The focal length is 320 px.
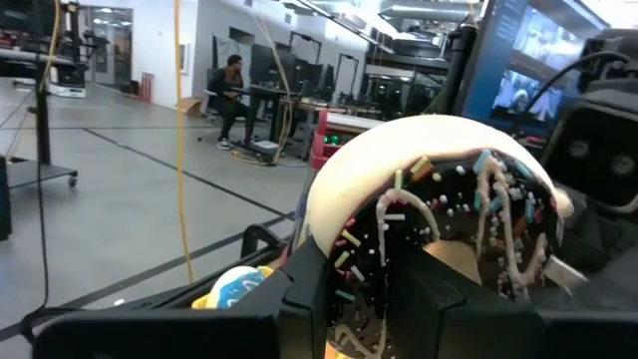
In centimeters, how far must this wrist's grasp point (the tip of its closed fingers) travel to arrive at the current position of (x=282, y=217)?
270.3

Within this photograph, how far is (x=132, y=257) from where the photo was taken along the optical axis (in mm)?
1846

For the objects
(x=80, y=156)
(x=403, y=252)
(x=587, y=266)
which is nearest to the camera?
(x=403, y=252)

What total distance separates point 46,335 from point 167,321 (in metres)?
0.01

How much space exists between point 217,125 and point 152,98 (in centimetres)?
151.8

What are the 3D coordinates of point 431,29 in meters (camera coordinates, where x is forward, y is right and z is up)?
(5.149, 1.758, 2.463)

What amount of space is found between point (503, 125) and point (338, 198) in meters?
1.02

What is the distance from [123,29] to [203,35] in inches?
58.08

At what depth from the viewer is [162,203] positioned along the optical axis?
258.5cm

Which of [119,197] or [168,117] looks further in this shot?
[168,117]

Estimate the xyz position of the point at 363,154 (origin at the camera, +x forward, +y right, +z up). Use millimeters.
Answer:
(93, 12, 8)

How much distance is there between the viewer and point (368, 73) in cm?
534.4

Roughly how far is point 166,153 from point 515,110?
371.9 cm

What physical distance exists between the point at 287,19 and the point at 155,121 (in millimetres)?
2731

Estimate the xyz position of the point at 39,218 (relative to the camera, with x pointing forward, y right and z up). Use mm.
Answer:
(2043, -1807, -231)

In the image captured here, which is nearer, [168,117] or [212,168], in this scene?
[212,168]

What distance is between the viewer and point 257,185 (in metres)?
3.43

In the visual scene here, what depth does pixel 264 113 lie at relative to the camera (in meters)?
4.83

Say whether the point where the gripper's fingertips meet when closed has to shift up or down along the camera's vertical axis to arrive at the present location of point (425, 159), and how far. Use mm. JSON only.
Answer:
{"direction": "up", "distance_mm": 25}

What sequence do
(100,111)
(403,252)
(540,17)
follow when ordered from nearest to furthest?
1. (403,252)
2. (540,17)
3. (100,111)

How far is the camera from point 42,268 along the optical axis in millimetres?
1617

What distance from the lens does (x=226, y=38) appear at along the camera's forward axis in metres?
5.32

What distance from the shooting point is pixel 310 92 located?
485.1cm

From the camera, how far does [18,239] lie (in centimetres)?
180.6

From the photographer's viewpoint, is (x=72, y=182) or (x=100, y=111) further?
(x=100, y=111)

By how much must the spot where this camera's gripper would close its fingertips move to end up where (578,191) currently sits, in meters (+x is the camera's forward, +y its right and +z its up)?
(0.056, 0.123, 0.014)

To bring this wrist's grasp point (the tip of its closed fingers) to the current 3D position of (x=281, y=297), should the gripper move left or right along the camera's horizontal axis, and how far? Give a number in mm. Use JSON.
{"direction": "left", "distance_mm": 18}
